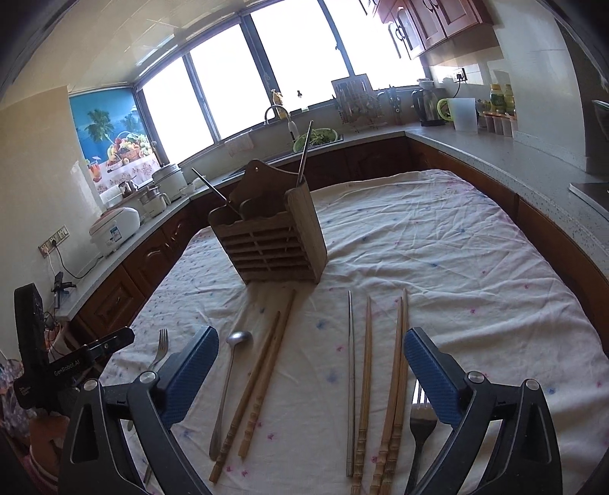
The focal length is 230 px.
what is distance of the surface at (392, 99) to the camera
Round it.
123 centimetres from the camera.

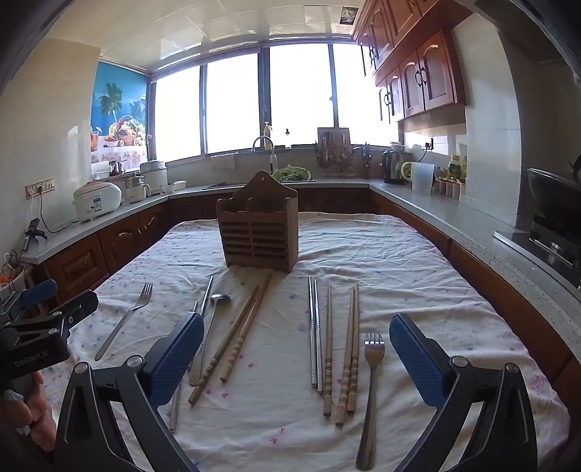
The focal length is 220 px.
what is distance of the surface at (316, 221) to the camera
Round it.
69 centimetres from the camera.

